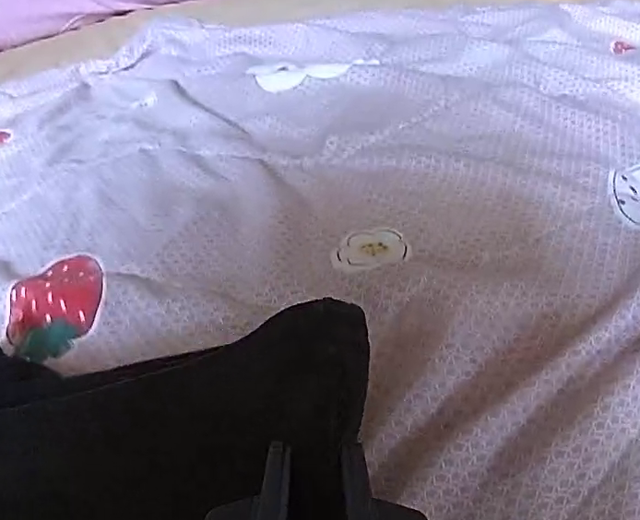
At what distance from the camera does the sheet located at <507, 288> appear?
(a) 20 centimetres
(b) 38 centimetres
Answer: a
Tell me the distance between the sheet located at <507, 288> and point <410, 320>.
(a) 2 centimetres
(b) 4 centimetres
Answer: b
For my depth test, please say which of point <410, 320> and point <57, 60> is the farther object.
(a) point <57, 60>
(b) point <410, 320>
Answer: a
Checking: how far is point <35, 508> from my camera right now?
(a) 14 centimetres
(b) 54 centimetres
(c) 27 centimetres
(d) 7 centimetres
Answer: a
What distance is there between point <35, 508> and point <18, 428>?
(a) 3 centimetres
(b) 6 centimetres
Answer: a
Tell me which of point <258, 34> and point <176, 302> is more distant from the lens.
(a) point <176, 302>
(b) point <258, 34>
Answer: b
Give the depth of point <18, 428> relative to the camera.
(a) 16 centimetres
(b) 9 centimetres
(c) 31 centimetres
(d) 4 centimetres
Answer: a
